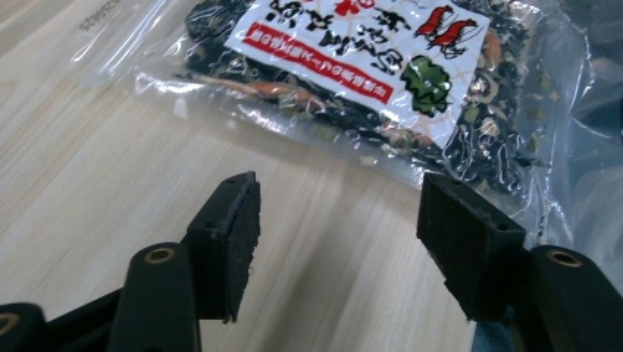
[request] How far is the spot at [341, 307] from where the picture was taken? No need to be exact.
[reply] 13 cm
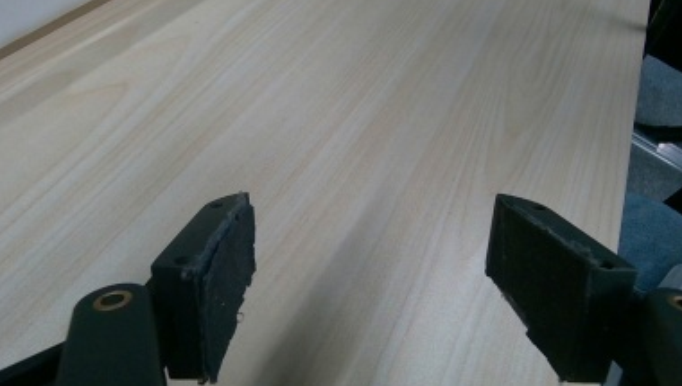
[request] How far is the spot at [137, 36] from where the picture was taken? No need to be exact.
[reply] 19 cm
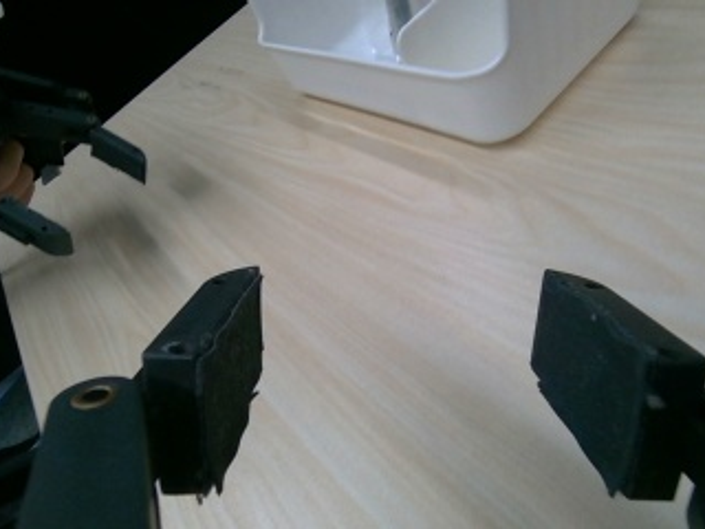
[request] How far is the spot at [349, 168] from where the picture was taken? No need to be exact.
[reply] 30 cm
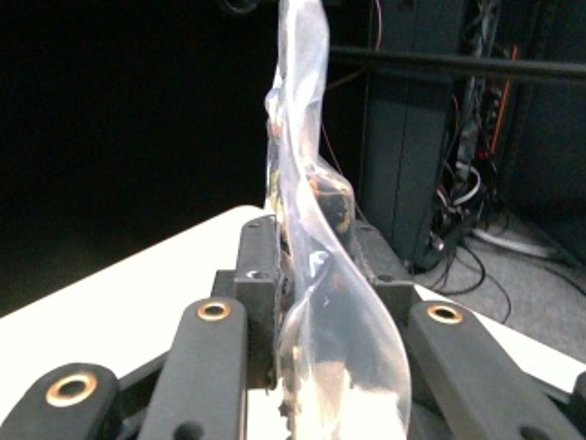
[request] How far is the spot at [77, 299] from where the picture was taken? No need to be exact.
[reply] 41 cm
